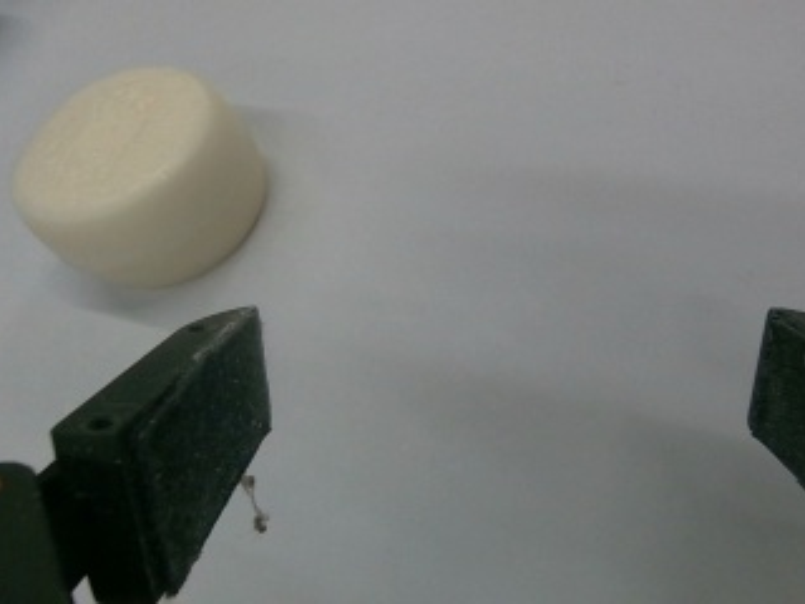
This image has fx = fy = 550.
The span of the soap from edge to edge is 68 mm.
